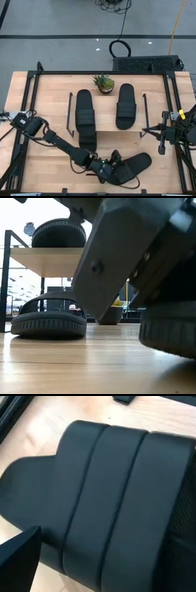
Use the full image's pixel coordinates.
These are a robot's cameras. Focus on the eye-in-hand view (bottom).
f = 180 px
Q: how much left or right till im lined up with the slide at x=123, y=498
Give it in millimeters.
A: right by 11 millimeters
